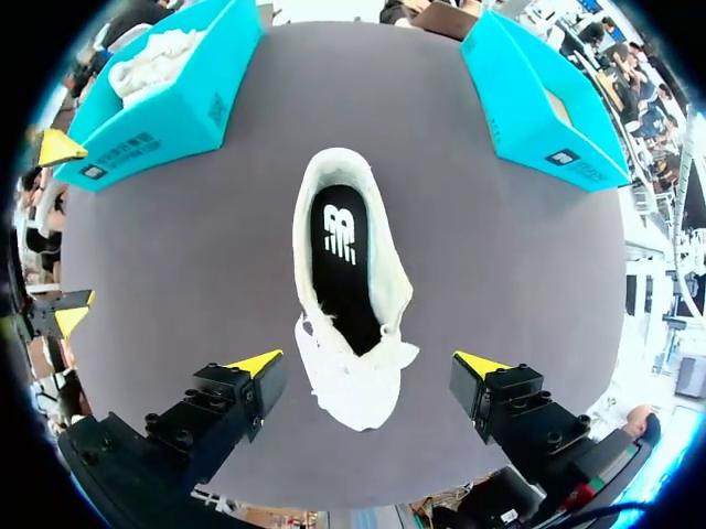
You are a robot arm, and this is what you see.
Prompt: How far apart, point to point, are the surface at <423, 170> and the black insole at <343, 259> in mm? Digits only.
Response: 165

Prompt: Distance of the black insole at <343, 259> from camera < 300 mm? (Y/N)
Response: Y.

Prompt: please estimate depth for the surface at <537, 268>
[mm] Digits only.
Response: 314

